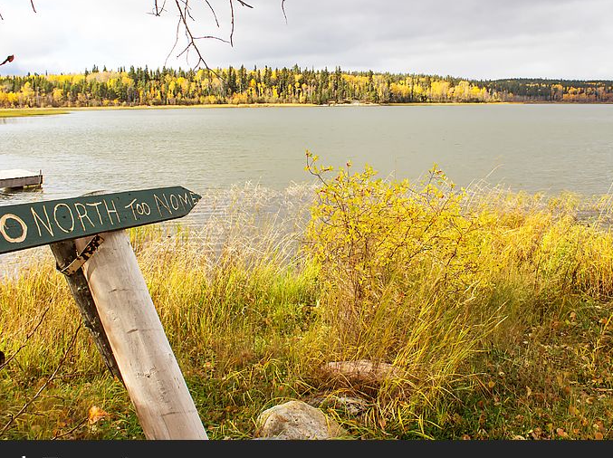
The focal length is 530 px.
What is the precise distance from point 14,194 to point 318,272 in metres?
15.5

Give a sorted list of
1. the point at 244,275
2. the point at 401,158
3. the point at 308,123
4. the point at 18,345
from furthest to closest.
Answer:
the point at 308,123 > the point at 401,158 > the point at 244,275 > the point at 18,345

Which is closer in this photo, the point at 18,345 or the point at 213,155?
the point at 18,345

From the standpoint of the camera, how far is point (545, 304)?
6.76 m

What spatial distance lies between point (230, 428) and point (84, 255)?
213 centimetres

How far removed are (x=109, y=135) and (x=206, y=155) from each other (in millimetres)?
17870

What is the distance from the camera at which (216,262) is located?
7.19 m

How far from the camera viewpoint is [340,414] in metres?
4.04

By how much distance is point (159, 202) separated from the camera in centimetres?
252

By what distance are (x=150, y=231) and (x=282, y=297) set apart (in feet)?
14.1

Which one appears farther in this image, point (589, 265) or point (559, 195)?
point (559, 195)

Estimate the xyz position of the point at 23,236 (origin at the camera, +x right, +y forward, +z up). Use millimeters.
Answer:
(-972, 1870, -25)

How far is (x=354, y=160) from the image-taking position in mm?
26452

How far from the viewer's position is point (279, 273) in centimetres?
751

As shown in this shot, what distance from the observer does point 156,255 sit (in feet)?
23.7

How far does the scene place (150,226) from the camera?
994 cm

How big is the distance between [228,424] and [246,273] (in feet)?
9.87

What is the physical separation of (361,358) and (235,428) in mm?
1277

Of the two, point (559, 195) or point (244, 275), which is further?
point (559, 195)

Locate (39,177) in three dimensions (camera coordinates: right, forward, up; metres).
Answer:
(-9.35, 18.98, 1.81)

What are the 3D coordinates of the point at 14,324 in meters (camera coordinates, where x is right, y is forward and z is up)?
(-2.83, 5.34, -0.92)

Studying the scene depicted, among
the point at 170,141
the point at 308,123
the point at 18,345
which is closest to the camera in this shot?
the point at 18,345

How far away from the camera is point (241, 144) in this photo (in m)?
34.0
